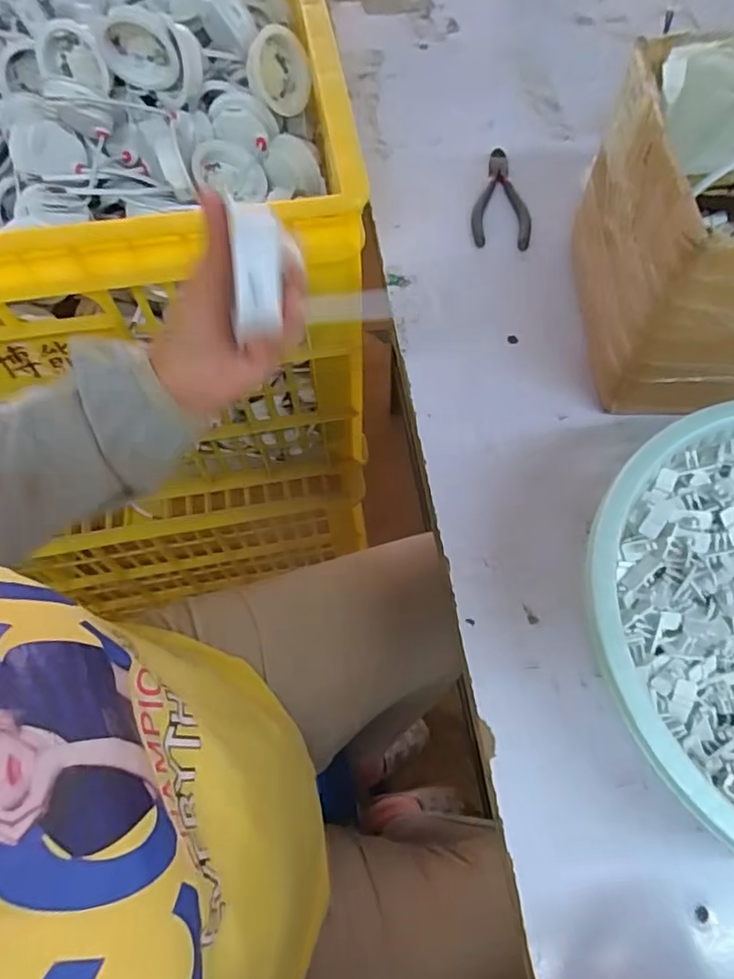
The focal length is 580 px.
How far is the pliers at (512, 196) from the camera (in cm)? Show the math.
Opposite edges: (491, 152), (484, 246)
True size parallel to the image plane ≈ 8.6 cm
Apparent size = √((491 - 484)² + (246 - 152)²) = 94 px
Distance = focal length · true size / apparent size = 580 · 8.6 / 94 = 53.1 cm
